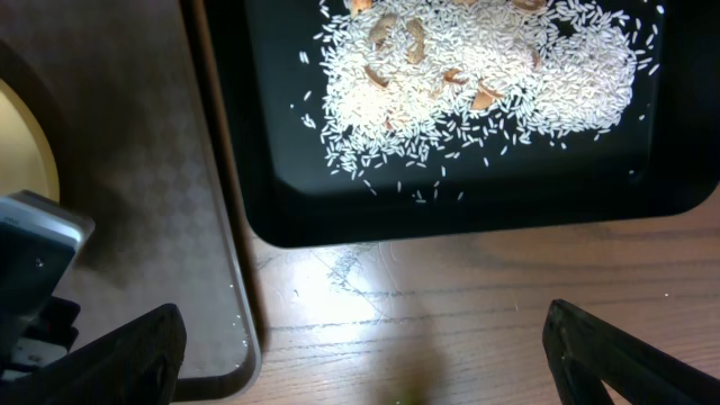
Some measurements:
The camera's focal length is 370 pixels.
- Tell me whether the black tray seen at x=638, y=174 is left or right of the end effector.
- right
- Estimate how much forward motion is left before the fingertips draw level with the black tray.
- roughly 6.1 inches
